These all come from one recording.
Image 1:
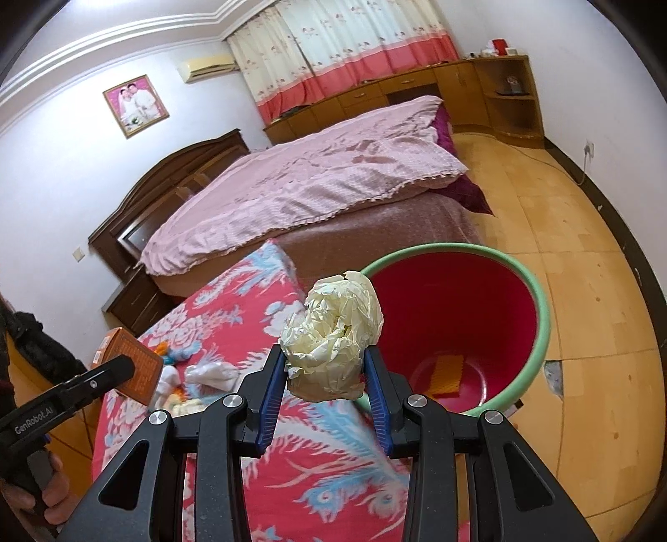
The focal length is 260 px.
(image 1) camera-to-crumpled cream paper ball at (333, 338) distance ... 11.5 centimetres
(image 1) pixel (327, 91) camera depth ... 251.7 centimetres
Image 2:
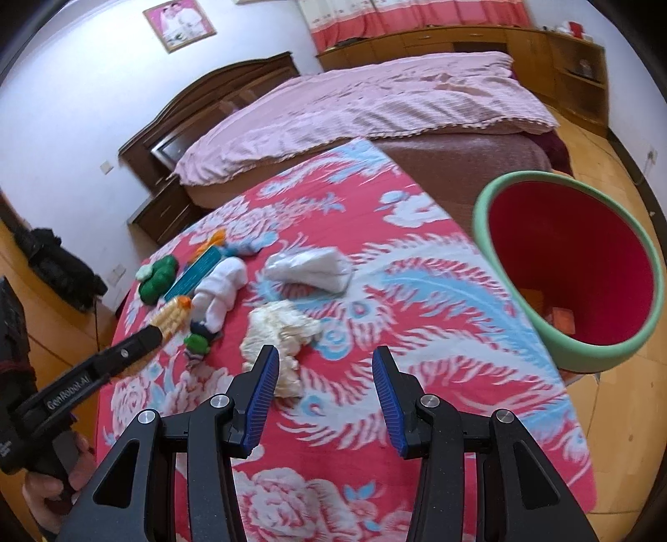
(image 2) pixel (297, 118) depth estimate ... 91.3 centimetres
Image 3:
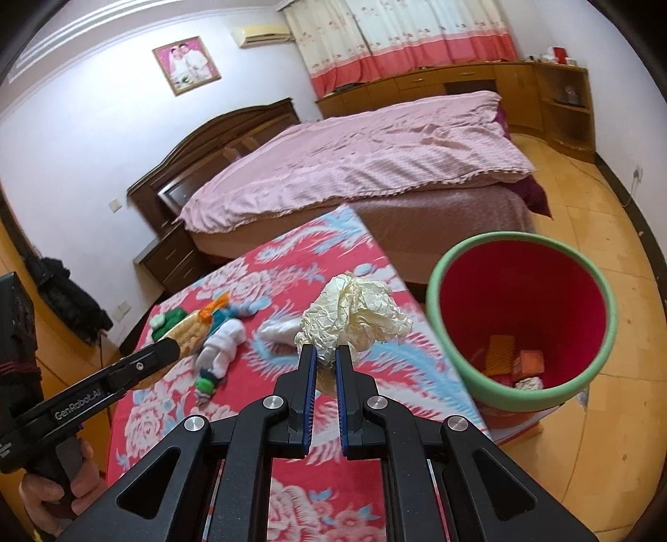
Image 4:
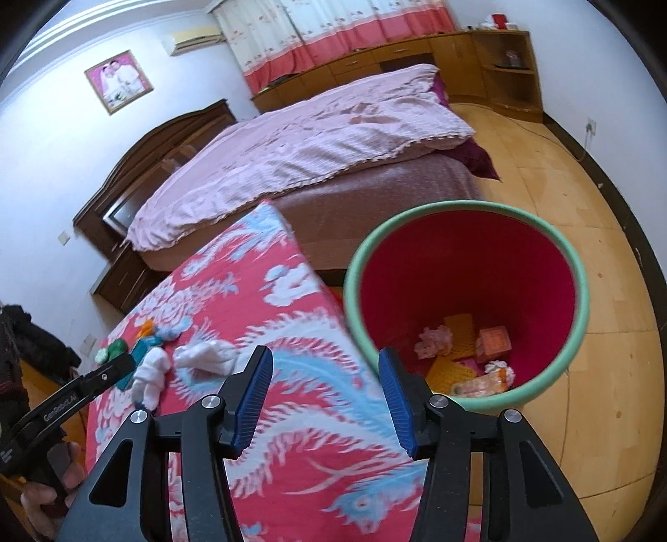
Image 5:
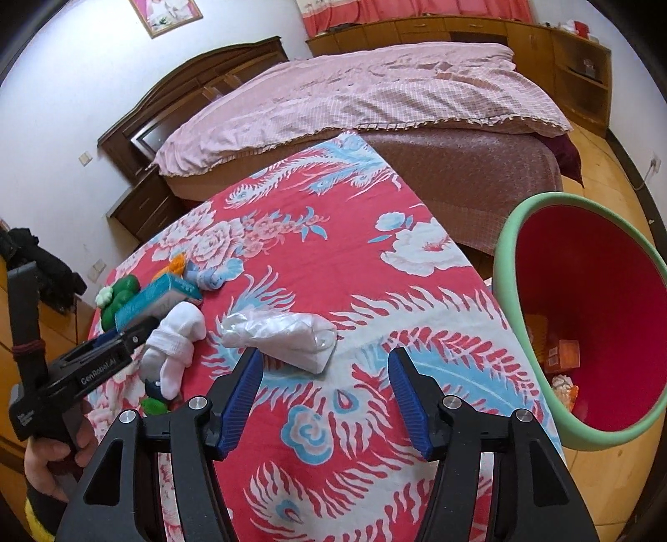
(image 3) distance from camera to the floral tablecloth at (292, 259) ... 44.0 centimetres
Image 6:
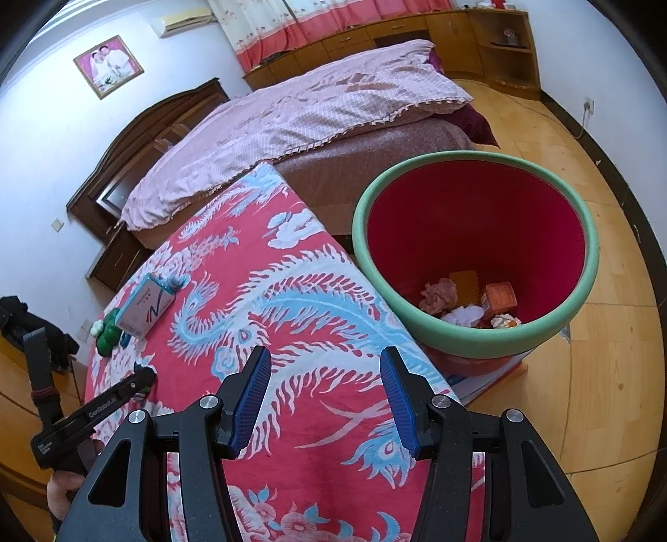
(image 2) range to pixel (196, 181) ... 129.1 centimetres
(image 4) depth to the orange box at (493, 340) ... 33.7 centimetres
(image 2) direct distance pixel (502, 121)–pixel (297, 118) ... 81.2 centimetres
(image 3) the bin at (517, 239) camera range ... 28.9 centimetres
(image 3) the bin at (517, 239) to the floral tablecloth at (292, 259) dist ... 36.3 centimetres
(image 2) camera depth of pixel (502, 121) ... 38.7 centimetres
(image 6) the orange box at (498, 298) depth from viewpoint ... 33.3 centimetres
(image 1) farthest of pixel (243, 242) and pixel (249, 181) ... pixel (249, 181)
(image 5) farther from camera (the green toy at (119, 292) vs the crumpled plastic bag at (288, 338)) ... the green toy
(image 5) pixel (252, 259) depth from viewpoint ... 23.9 centimetres
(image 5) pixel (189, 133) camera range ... 122.0 centimetres
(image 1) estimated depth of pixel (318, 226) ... 74.0 centimetres
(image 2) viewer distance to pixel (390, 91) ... 77.8 centimetres
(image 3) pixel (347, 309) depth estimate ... 13.2 centimetres
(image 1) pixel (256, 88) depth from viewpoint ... 264.1 centimetres
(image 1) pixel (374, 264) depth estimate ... 33.9 centimetres
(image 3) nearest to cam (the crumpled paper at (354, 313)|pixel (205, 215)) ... the crumpled paper at (354, 313)
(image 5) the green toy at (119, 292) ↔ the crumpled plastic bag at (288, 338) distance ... 30.9 centimetres
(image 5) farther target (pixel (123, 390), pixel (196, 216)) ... pixel (196, 216)
